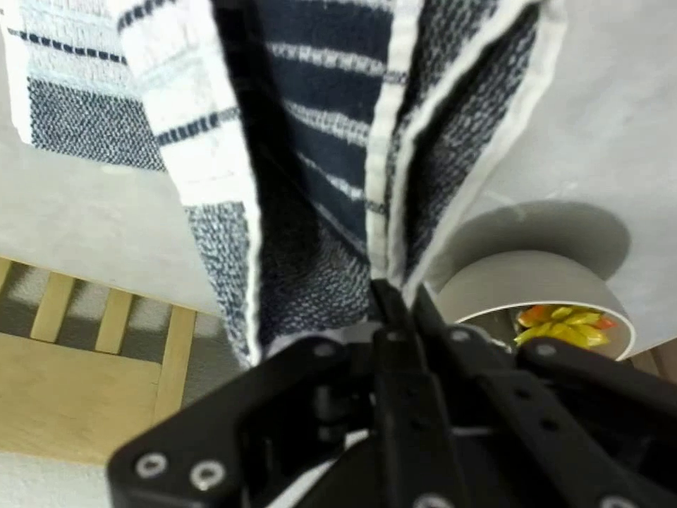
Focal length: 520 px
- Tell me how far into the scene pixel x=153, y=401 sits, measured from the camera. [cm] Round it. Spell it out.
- Fifty-one centimetres
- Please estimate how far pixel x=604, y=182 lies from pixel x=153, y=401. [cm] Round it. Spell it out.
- Forty-five centimetres
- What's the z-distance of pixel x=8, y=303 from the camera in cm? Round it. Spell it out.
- Forty-nine centimetres
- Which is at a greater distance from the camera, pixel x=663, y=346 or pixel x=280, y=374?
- Pixel x=663, y=346
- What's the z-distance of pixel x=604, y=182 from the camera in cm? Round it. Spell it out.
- Thirty-seven centimetres
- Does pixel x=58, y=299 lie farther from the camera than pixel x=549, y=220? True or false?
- True
